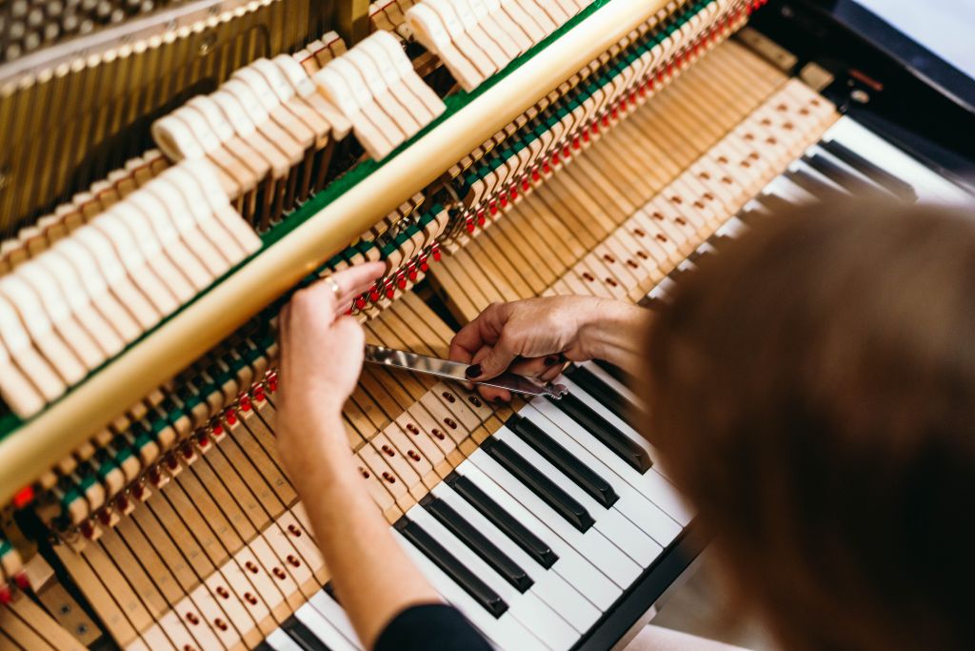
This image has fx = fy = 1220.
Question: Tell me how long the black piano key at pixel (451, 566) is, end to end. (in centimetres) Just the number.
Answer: 9.7

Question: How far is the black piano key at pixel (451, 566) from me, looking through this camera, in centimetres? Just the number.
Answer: 84.7

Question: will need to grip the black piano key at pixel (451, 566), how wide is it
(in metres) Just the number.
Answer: 0.012

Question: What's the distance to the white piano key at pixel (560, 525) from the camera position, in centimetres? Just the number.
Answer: 87.8

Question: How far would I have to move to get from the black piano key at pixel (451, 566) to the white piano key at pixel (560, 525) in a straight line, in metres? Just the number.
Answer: 0.086

